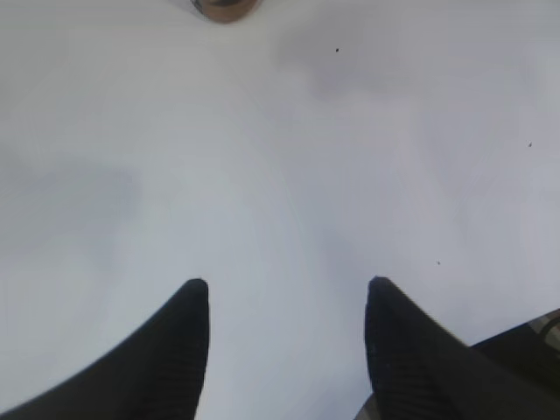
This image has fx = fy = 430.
The difference in camera distance, the surface at column 415, row 289 minus the surface at column 185, row 332, is 9.5 inches.
In camera coordinates, the surface at column 333, row 334 has a depth of 13.2 inches.
Looking through the camera, the surface at column 371, row 277 is about 13.2 inches away.
Comparing the surface at column 149, row 314 and the surface at column 493, row 387, the smaller distance from the camera belongs to the surface at column 493, row 387.
Along the camera's viewing axis, the surface at column 307, row 397 is 13.2 inches out.
